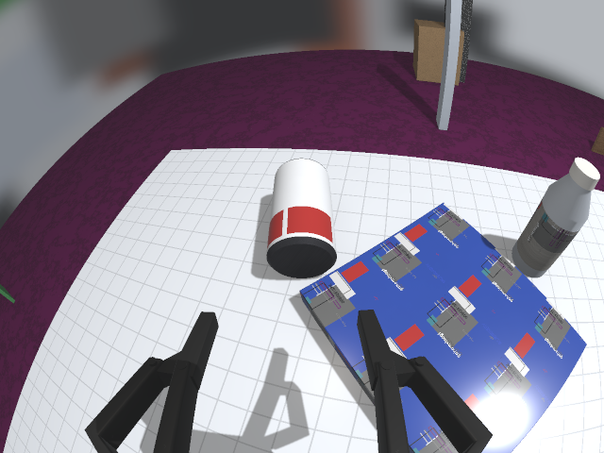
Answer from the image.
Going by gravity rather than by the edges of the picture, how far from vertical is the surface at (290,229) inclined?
80°.
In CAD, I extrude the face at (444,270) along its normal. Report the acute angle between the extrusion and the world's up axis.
0°.
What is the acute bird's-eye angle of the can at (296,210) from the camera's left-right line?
90°.
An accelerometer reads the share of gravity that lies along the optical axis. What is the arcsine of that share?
49°.
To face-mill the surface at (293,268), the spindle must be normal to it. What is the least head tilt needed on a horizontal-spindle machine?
0°.
